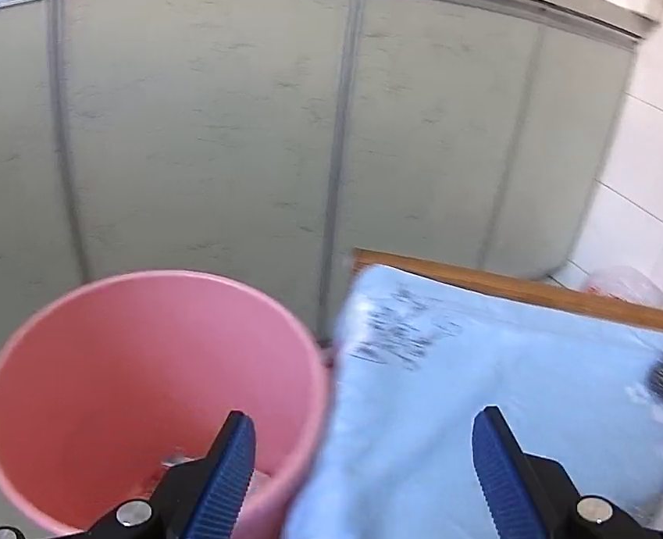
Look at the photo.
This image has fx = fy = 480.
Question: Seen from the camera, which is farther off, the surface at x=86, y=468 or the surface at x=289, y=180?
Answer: The surface at x=289, y=180.

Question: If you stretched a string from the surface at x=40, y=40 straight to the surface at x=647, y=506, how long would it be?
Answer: About 28 in.

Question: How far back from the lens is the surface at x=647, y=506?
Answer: About 9 in.

